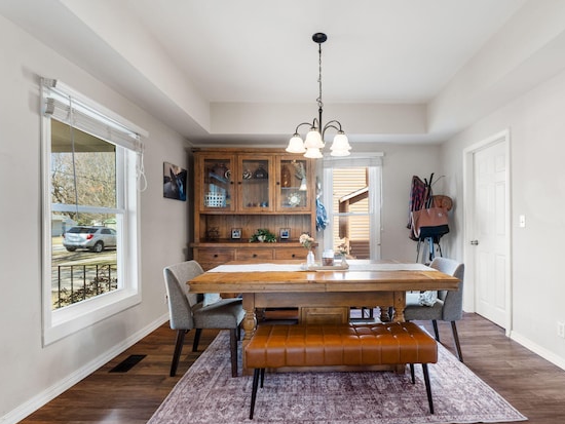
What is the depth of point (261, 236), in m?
4.609
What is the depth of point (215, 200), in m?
4.531
